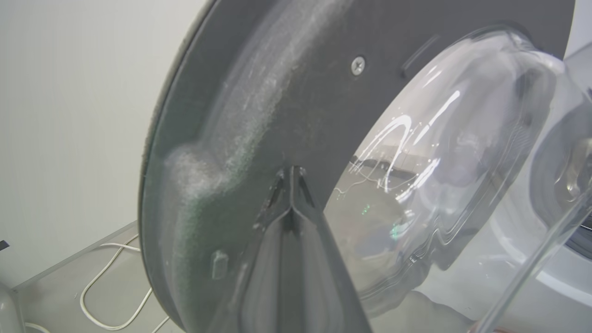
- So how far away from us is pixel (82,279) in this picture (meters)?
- 0.677 meters
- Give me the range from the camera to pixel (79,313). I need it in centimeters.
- 58.3 centimeters
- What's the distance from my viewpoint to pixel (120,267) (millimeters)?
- 711 millimeters
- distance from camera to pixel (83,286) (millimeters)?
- 655 millimeters
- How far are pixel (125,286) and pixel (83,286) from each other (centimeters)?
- 14.0 centimeters
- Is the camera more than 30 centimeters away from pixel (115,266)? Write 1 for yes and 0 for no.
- 1
